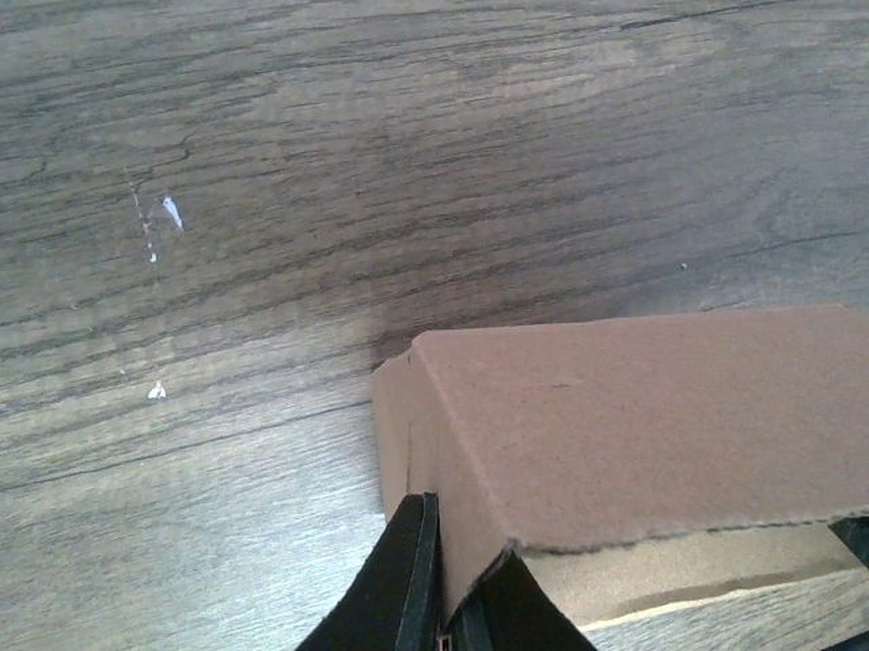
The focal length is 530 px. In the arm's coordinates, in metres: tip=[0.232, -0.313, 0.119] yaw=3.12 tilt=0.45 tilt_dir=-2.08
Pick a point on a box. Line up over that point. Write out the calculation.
Box: pixel (638, 421)
Where the gripper would land: (381, 415)
Offset right in the image ~ 0.034 m
Offset up in the image ~ 0.019 m
Image right, in the arm's axes = (cos(yaw), sin(yaw)) = (cos(3.12), sin(3.12)) = (-1.000, 0.022)
Image up, in the arm's axes = (-sin(yaw), cos(yaw)) = (-0.022, -1.000)
Move = offset right * image right + offset up * image up = 0.034 * (-1.000, 0.022) + 0.019 * (-0.022, -1.000) = (-0.034, -0.018) m
New position = tip + move = (0.232, -0.313) + (-0.034, -0.018) = (0.198, -0.331) m
Length of the move = sqrt((-0.034)**2 + (-0.018)**2) = 0.038 m
Lined up to begin with (within 0.02 m)? 0.038 >= 0.02, so no
